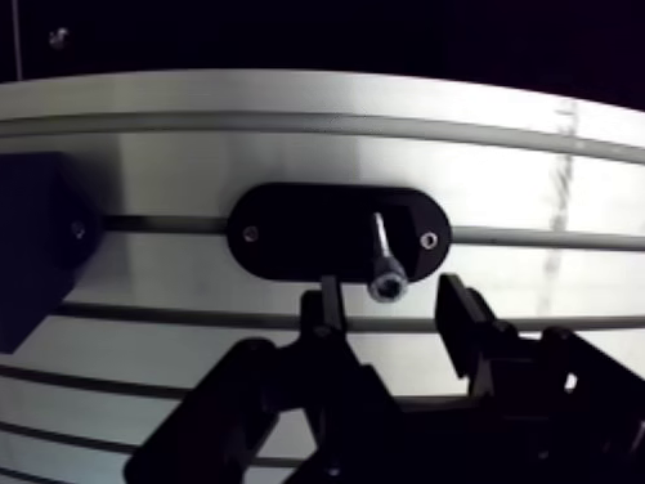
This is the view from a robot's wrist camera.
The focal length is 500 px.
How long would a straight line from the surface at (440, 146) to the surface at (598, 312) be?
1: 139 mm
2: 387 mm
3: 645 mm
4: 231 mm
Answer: 1
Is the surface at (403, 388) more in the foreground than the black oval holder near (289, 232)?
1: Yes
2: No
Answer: 2
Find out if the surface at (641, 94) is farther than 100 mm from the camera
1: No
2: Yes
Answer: 2
